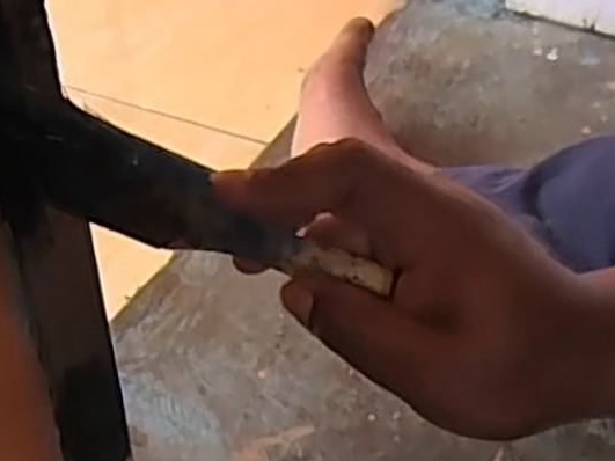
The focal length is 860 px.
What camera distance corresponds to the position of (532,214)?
526 mm

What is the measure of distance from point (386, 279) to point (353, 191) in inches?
1.99

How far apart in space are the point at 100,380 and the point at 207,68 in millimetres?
551

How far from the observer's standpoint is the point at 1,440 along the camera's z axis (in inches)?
11.79

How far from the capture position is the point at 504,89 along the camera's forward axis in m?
0.820

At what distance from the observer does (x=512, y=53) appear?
2.855 ft

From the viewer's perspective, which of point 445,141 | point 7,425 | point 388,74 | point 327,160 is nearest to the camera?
point 327,160

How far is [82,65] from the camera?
0.836 meters

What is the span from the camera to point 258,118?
2.668ft

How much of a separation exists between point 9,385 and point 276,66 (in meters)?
0.632

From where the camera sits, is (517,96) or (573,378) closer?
(573,378)

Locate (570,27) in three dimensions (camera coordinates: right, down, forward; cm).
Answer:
(26.6, -20.4, 90.9)

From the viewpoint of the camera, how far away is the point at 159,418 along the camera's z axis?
0.516m

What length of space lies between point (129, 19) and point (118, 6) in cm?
3.2

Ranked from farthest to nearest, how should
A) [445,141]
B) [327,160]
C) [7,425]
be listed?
[445,141] → [7,425] → [327,160]

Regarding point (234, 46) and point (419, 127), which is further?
point (234, 46)

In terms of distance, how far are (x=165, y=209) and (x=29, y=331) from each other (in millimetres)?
75

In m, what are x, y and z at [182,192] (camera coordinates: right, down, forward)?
(-0.039, -0.011, 0.271)

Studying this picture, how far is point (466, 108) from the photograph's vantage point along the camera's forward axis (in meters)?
0.789

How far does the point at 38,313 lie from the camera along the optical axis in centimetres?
31.1

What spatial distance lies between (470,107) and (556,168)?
0.833 ft

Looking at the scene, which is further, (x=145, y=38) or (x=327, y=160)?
(x=145, y=38)

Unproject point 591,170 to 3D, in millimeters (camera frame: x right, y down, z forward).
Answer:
(170, -35, 528)
